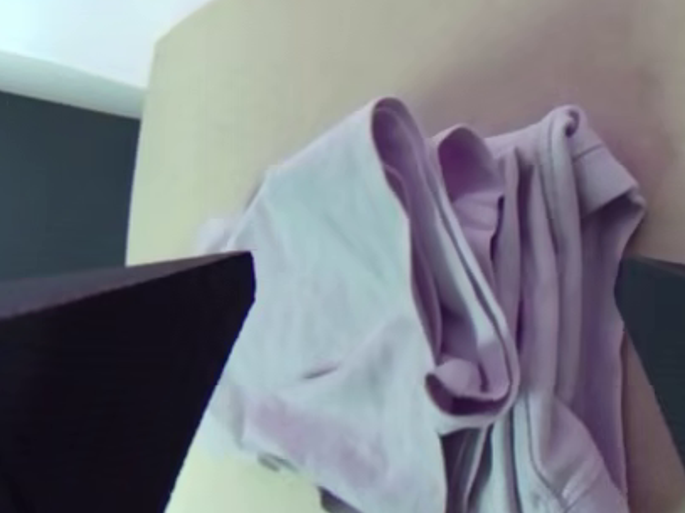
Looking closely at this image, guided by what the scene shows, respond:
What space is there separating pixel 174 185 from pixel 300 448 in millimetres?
400

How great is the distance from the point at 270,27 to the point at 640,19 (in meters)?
0.325

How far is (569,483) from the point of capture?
17.7cm

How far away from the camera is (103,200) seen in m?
1.653

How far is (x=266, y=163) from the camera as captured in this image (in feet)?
1.400

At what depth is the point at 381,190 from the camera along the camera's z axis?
0.200 metres

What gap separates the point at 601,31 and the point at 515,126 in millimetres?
57

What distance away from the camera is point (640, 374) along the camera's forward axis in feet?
0.615

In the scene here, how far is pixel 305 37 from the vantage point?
394mm

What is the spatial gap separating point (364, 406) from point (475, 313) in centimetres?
8.1

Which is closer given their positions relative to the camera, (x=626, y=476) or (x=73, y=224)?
(x=626, y=476)

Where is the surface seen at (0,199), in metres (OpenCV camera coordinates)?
(-1.006, -0.105, 1.481)

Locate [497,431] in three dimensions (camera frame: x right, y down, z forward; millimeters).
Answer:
(53, 65, 198)

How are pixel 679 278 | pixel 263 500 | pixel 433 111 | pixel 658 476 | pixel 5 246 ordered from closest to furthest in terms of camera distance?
pixel 679 278, pixel 658 476, pixel 433 111, pixel 263 500, pixel 5 246

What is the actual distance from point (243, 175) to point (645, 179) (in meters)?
0.335

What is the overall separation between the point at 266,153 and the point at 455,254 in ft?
0.866

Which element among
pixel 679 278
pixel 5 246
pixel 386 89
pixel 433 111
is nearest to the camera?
pixel 679 278

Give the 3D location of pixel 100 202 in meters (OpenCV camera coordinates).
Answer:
(-0.738, -0.129, 1.648)

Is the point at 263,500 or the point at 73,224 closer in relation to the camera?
the point at 263,500

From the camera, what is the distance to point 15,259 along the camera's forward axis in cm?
151.7

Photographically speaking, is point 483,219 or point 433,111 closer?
point 483,219

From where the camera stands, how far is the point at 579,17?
20.8 centimetres

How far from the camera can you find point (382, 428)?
9.51 inches
